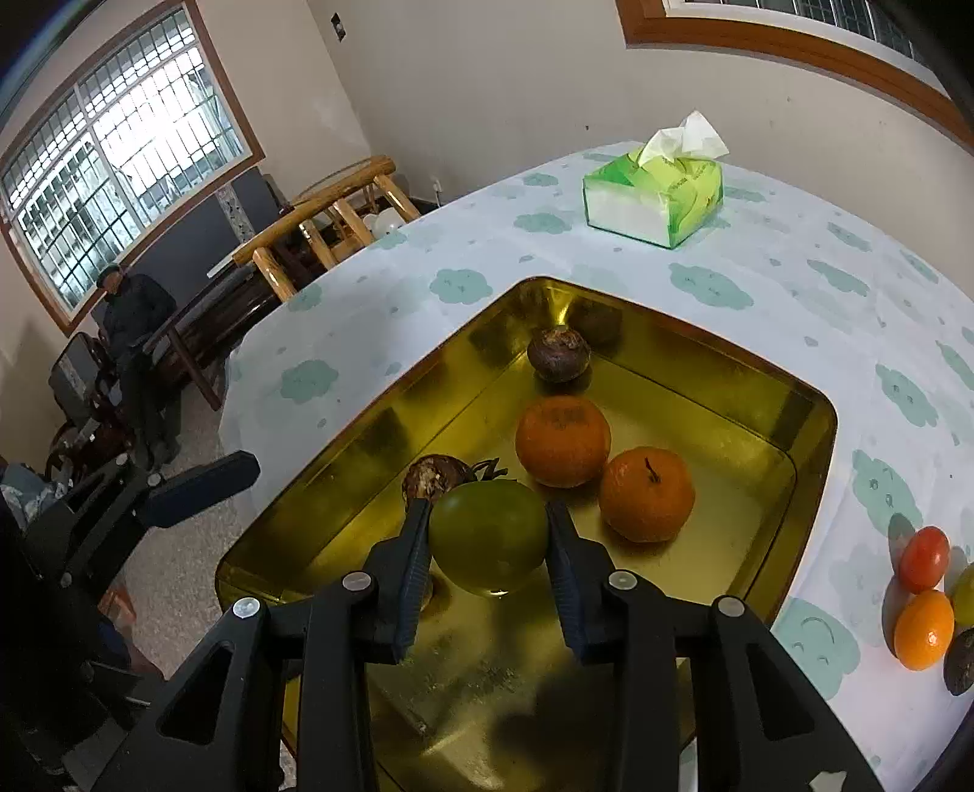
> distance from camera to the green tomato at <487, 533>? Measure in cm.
9.8 centimetres
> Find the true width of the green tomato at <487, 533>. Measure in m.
0.036 metres
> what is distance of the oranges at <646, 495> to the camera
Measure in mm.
125 millimetres
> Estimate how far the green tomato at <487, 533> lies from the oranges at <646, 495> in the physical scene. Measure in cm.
6.4 centimetres
